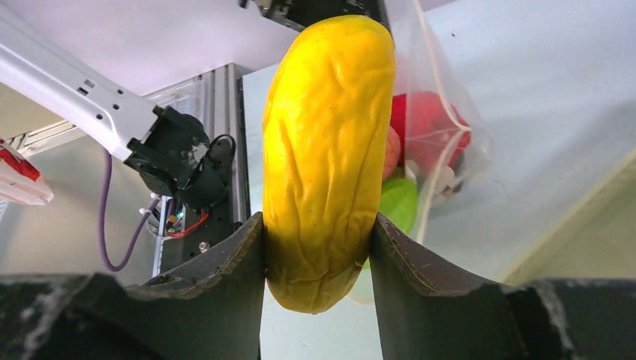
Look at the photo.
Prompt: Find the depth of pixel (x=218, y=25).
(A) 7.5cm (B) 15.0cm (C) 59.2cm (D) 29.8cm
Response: (C)

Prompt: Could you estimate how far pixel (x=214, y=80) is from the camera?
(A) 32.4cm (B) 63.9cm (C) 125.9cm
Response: (B)

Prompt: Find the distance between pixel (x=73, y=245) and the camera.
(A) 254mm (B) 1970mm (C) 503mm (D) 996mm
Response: (C)

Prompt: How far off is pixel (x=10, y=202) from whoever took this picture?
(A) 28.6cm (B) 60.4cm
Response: (B)

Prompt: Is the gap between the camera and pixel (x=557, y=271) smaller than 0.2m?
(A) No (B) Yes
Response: (A)

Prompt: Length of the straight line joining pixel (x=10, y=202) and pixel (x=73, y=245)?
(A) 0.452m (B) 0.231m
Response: (B)

